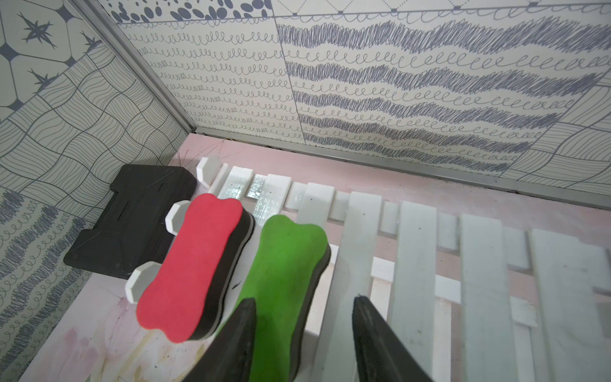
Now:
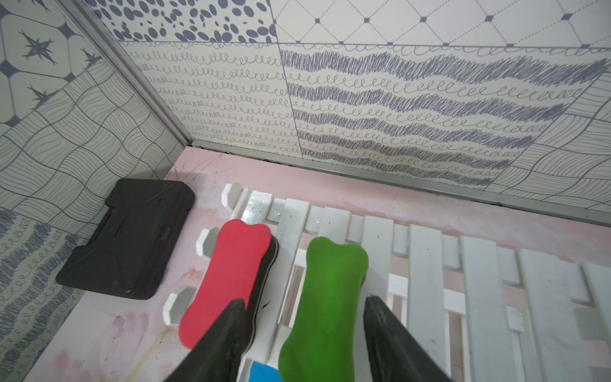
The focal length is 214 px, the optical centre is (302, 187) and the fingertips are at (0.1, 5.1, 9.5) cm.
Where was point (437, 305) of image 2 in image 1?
[427, 292]
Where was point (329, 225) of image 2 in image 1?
[310, 202]
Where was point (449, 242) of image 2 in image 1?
[446, 220]
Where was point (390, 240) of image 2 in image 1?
[378, 218]
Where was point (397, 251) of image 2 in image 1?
[385, 231]
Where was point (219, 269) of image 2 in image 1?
[184, 246]
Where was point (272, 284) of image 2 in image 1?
[244, 264]
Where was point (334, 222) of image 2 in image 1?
[316, 198]
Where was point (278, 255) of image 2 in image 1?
[254, 234]
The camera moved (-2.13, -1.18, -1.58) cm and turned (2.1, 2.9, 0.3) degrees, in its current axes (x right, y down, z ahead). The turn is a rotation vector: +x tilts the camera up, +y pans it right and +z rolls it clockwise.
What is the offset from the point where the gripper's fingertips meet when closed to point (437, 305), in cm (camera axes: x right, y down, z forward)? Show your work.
In image 1: (427, 292)
Lens distortion: small
With the camera's turn undone = (427, 292) rotated by (-2.1, -2.9, -0.3) degrees = (416, 298)
Disparity in x = 416 - 437 = -21 px
Pixels from centre = 416 - 302 = 114 px
Depth = (focal length * move right - pixels from centre * move ahead) / disparity = (214 * (-2.13) - 114 * (-1.58)) / (-21) = (-455.82 - (-180.12)) / (-21) = -275.7 / (-21) = 13.1 cm
Right of the camera: about 8.3 cm
Down from the camera: about 6.8 cm
Offset = (right, down, depth) - fingertips = (8.3, 6.8, 13.1) - (0.1, 5.1, 9.5) = (8.2, 1.7, 3.6) cm
Is that point where the fingertips would close? no
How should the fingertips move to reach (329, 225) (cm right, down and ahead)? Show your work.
In image 1: (310, 202)
Lens distortion: small
With the camera's turn undone = (310, 202) rotated by (-2.1, -2.9, -0.3) degrees = (299, 210)
Disparity in x = 299 - 329 = -30 px
Pixels from centre = 299 - 302 = -3 px
Depth = (focal length * move right - pixels from centre * move ahead) / disparity = (214 * (-2.13) - (-3) * (-1.58)) / (-30) = (-455.82 - 4.74) / (-30) = -460.56 / (-30) = 15.4 cm
Right of the camera = (x - centre x) * depth / focal length = (329 - 302) * 15.4 / 214 = 1.9 cm
Down from the camera = (y - centre y) * depth / focal length = (225 - 187) * 15.4 / 214 = 2.7 cm
Offset = (right, down, depth) - fingertips = (1.9, 2.7, 15.4) - (0.1, 5.1, 9.5) = (1.8, -2.4, 5.9) cm
Is that point where the fingertips would close? no
